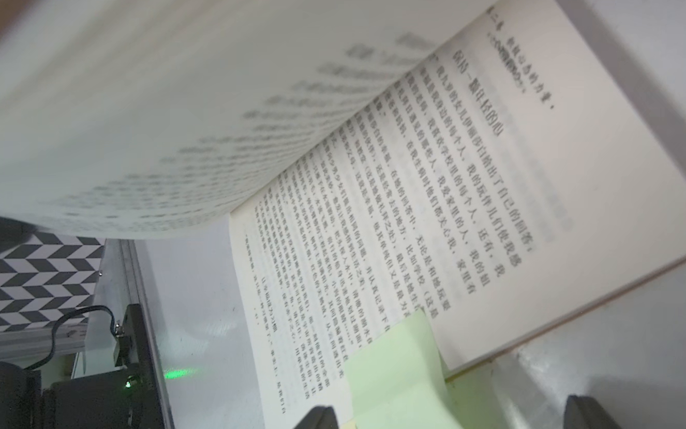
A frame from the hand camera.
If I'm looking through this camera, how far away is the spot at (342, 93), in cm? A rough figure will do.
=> The depth is 11 centimetres.
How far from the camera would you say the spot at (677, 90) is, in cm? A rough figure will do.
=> Looks like 7 centimetres.
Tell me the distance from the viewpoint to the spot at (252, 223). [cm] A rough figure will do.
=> It's roughly 24 centimetres from the lens.
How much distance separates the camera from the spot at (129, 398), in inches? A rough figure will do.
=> 16 inches or so.
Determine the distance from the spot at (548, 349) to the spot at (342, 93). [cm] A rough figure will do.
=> I'd say 10 centimetres.
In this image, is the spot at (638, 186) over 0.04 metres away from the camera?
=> yes
